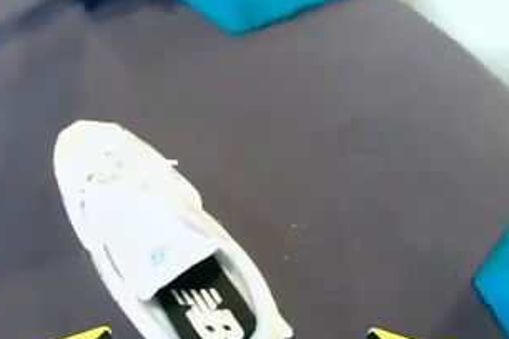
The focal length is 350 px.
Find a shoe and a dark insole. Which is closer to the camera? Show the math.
Shoe: at (153, 233), depth: about 22.4 cm
Dark insole: at (210, 318), depth: about 25.2 cm
Compare the depths: 22.4 < 25.2
Answer: shoe
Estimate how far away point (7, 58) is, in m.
0.43
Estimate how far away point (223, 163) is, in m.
0.35
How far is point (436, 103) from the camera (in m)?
0.40
